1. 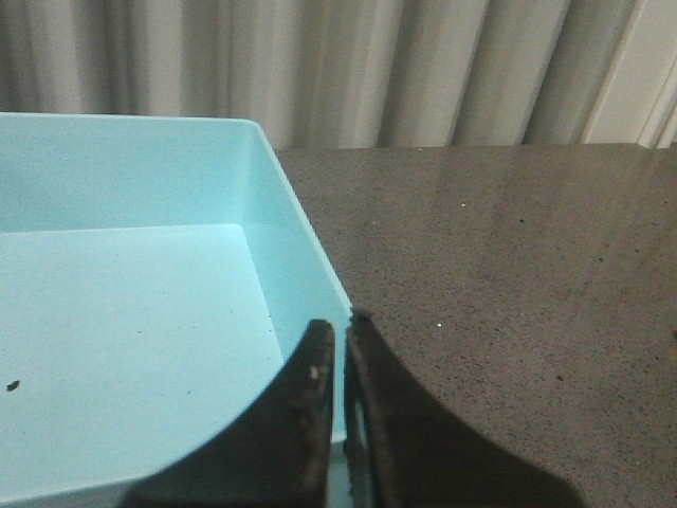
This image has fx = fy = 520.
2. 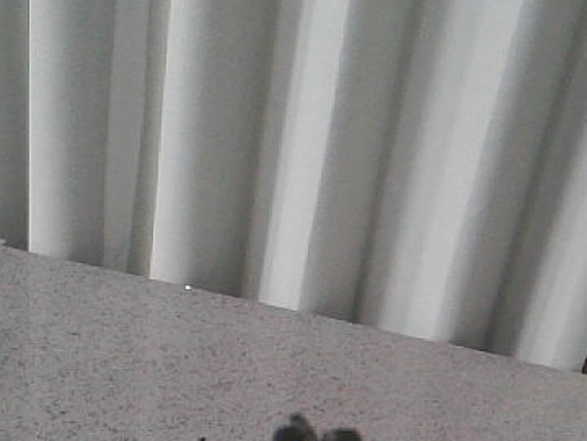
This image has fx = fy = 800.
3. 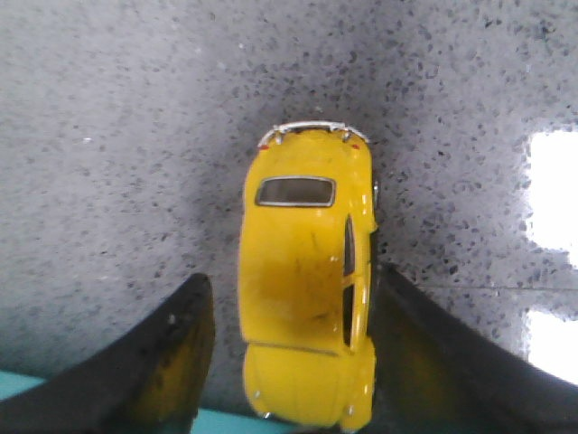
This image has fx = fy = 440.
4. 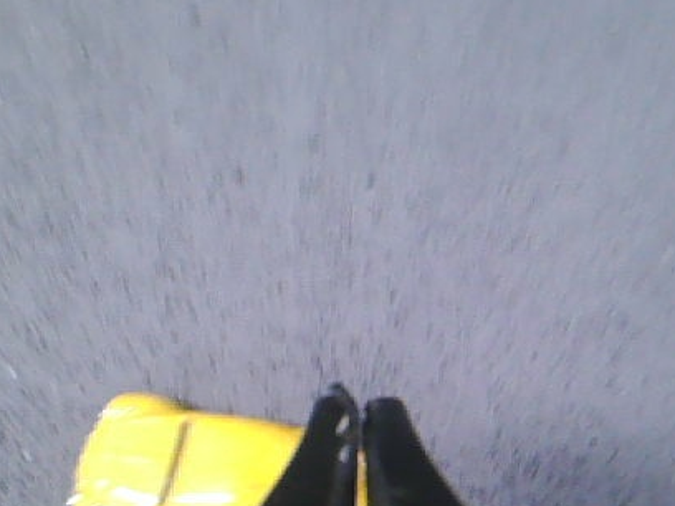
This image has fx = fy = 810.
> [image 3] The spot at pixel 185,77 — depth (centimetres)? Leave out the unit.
18.0
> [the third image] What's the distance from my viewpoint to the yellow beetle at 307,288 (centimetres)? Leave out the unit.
12.1
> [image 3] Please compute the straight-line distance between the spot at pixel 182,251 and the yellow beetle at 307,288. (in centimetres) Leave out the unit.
8.2
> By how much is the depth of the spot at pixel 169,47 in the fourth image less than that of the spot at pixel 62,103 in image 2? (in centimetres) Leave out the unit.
31.0
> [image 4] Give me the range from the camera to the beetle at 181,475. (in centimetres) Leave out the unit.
27.1
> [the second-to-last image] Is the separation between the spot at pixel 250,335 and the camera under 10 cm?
nope
